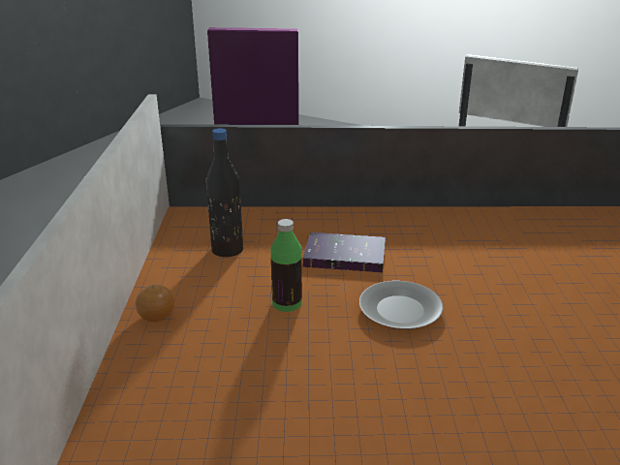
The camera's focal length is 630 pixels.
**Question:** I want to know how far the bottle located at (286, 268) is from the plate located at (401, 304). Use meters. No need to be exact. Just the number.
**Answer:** 0.3

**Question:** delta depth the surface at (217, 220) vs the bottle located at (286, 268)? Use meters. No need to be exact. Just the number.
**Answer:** 0.2

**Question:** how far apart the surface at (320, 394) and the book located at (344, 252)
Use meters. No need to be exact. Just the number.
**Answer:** 0.5

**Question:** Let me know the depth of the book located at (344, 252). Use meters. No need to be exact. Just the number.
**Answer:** 1.5

